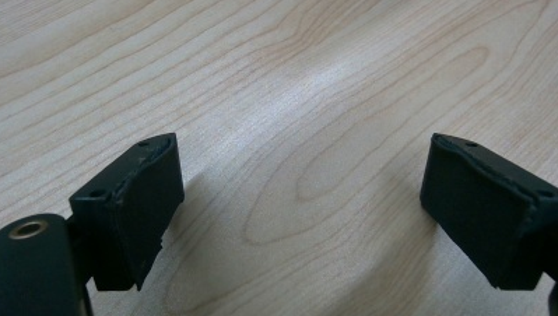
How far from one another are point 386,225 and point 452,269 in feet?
0.077

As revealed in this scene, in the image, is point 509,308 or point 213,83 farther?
point 213,83

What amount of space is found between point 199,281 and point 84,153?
6.3 cm

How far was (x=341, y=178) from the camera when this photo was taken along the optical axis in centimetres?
10.5

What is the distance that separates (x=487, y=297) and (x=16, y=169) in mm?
162

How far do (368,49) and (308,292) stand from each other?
3.89 inches

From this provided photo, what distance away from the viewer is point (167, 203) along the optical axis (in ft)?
0.265

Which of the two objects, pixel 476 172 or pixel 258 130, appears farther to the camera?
pixel 258 130

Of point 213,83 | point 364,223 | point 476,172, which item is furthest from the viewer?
point 213,83

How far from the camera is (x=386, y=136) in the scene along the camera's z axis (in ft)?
0.367

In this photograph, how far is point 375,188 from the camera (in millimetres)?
104

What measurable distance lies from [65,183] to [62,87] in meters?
0.042

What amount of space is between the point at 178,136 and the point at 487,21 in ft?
0.471

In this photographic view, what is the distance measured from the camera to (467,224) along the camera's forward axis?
2.94 inches

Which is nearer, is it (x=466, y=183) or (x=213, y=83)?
(x=466, y=183)

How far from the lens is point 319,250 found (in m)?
0.096

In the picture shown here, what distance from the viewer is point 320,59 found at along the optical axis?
4.97 inches

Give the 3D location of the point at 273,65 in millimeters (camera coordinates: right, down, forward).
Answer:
(-2, -38, 125)

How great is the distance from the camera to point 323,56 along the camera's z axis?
127mm

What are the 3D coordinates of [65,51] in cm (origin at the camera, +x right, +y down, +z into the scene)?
(-9.1, -4.5, 12.9)

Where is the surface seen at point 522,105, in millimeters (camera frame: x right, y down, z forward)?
(96, -21, 118)

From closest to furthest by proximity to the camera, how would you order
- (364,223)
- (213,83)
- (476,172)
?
(476,172)
(364,223)
(213,83)

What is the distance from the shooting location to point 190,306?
0.089 meters
